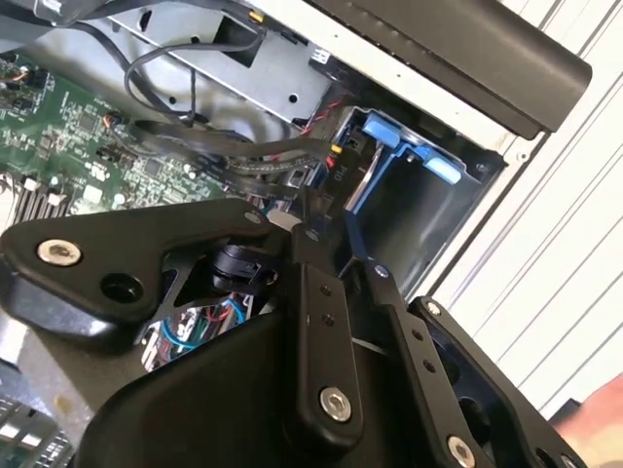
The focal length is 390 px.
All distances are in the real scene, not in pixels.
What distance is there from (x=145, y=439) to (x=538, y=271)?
1.213 feet

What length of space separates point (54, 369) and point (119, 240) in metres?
0.027

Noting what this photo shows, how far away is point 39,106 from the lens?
0.301m

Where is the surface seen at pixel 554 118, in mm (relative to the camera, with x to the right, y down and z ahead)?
(96, -45, 151)

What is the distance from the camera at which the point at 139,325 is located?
0.067 meters

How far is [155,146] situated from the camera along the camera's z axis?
308 millimetres

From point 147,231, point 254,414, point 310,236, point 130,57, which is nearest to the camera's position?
point 254,414

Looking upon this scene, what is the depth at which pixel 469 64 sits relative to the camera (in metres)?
0.146

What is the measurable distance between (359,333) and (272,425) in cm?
5.0

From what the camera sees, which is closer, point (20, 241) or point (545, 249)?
point (20, 241)

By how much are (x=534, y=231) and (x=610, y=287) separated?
9.5cm

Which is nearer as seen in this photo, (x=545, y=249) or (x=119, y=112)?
(x=119, y=112)

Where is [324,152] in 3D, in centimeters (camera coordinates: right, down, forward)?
(0.7, -3.6, 17.4)

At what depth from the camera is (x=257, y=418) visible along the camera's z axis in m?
0.065

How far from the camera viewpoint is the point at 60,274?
2.55 inches

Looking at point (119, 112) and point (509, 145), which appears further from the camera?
point (119, 112)

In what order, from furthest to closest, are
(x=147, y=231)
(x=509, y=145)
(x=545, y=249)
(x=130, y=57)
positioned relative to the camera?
(x=545, y=249), (x=130, y=57), (x=509, y=145), (x=147, y=231)

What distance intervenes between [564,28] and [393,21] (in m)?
0.223

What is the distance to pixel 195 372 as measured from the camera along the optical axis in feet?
0.220

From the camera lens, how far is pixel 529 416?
87mm

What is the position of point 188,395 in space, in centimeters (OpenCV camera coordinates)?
(-2.0, 2.7, 6.3)

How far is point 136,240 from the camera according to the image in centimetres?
8.1

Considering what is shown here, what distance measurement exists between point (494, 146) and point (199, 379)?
0.473 ft
